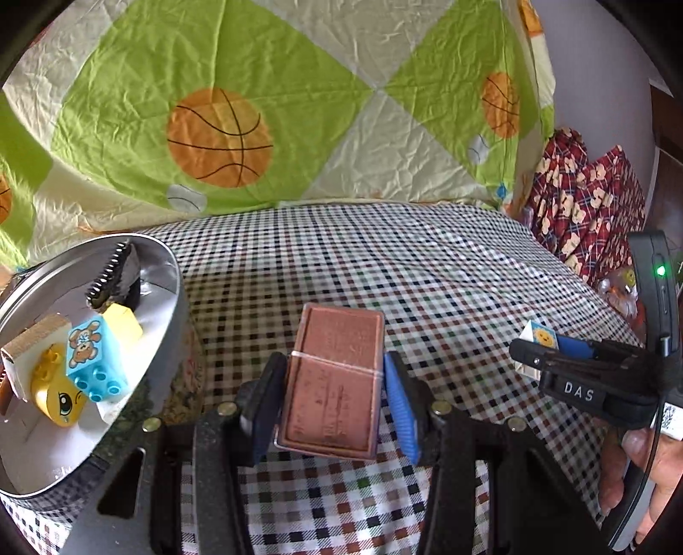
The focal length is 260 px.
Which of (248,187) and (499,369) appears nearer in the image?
(499,369)

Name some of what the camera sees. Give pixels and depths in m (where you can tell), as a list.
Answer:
- black comb (108, 268)
- blue bear brick (91, 359)
- wooden block (36, 337)
- reddish-brown flat box (337, 410): 0.099 m
- yellow brick (124, 322): 0.149 m
- round metal tin (182, 308): 0.129 m

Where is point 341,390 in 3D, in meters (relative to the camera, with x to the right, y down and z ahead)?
(0.000, 0.049, 0.105)

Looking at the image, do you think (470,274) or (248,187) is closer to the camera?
(470,274)

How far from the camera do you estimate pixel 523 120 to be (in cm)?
44.5

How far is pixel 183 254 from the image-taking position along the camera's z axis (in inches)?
11.59

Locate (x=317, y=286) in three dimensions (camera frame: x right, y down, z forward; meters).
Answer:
(-0.024, 0.009, 0.258)

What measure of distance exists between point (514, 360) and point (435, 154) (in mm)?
400

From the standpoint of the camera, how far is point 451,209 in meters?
0.482

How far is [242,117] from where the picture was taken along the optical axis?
30.1 centimetres

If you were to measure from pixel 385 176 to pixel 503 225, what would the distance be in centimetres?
25.8

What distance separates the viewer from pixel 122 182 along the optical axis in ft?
0.924

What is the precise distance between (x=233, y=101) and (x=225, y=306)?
0.282m

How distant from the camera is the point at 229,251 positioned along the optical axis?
0.306 metres

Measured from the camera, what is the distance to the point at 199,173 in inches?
12.87

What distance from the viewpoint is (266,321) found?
0.700 feet

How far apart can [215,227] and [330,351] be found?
0.322 metres

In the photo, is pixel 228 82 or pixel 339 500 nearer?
pixel 339 500
